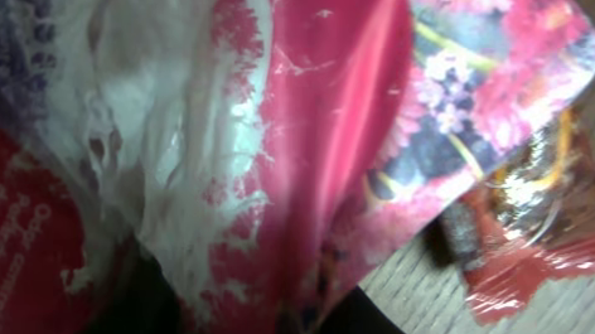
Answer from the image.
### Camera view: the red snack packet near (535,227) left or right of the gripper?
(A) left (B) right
(B)

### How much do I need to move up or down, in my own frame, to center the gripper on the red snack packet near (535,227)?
0.4 cm up

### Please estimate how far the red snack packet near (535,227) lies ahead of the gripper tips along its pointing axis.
0.6 cm

